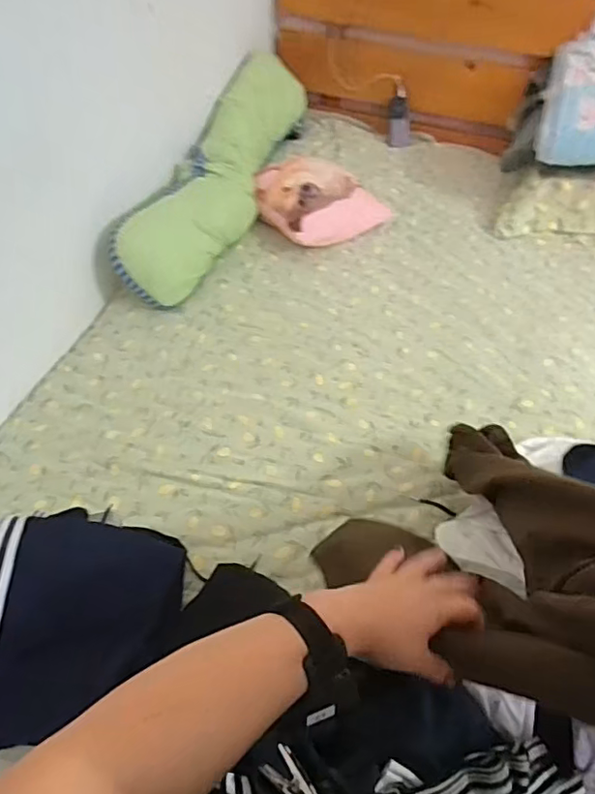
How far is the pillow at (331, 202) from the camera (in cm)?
133.1
